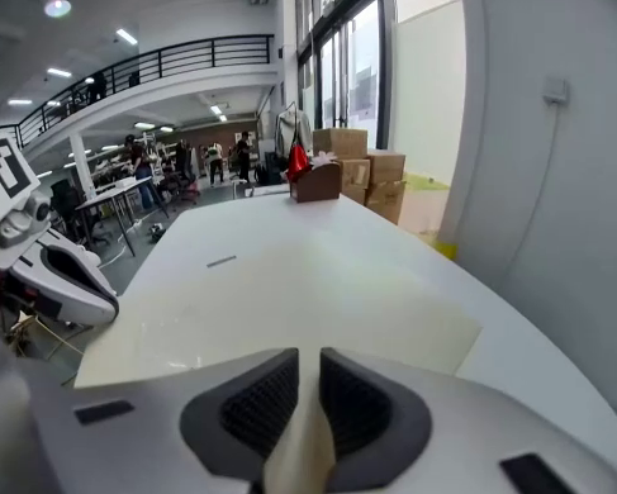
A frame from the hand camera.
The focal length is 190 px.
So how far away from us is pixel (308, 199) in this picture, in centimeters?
About 61.9 cm from the camera.
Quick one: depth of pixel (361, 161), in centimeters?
102.3 cm from the camera.
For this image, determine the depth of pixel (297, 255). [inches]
I'd say 14.0 in.
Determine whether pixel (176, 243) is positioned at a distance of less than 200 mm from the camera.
Nope.
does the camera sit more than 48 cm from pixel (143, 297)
Nope.
